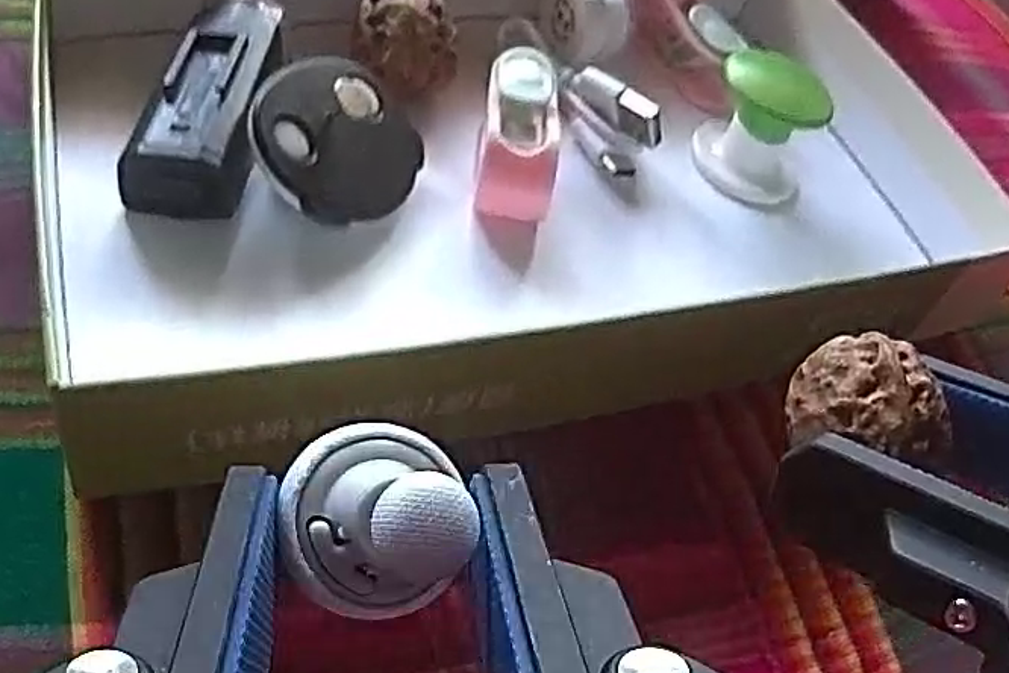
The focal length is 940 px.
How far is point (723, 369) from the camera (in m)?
0.191
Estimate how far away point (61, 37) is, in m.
0.249
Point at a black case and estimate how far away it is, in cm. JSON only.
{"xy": [205, 122], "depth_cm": 20.4}
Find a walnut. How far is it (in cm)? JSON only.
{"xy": [867, 394], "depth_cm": 12.9}
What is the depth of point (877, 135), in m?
0.260
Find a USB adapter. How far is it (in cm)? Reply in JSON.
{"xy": [614, 122], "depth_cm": 24.4}
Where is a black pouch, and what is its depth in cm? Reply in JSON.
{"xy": [334, 144], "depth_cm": 21.0}
